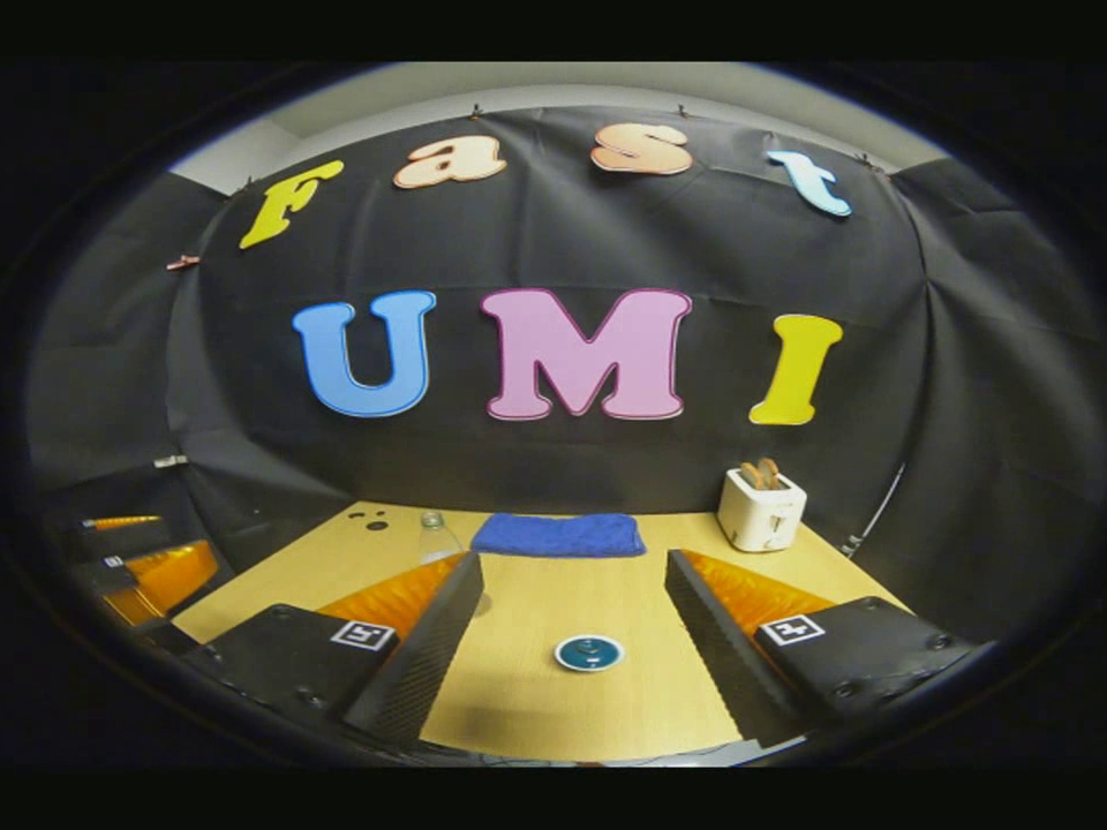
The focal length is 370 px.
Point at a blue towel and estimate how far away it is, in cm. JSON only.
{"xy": [595, 537], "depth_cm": 79.9}
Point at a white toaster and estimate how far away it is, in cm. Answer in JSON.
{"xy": [759, 514], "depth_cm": 65.0}
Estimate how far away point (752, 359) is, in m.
0.711
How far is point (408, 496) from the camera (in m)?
0.832
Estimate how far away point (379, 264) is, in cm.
66.2
